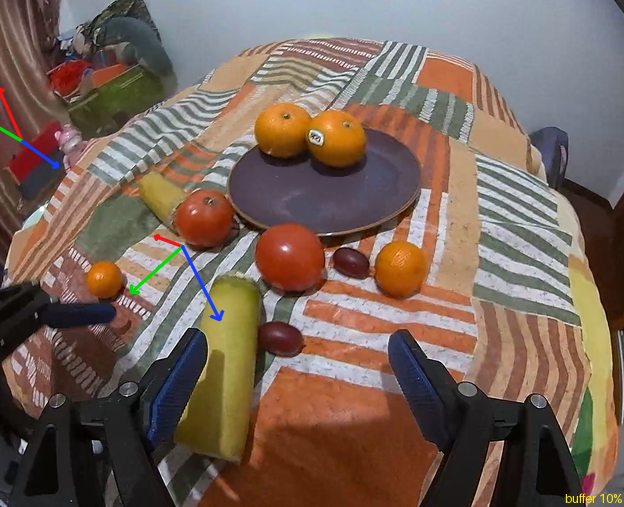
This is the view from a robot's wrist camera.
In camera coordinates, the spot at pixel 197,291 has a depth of 18.9 cm.
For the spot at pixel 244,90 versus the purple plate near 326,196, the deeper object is the spot at pixel 244,90.
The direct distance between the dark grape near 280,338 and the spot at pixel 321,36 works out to 136.2 cm.
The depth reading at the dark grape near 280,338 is 15.6 cm.
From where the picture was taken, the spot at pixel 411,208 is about 23.4 cm away.
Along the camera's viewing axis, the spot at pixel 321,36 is 99.4 cm out.
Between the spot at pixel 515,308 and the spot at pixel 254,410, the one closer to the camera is the spot at pixel 254,410.
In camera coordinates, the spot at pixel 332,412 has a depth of 13.0 cm.
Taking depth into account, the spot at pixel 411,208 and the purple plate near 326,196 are 8.0 cm apart.
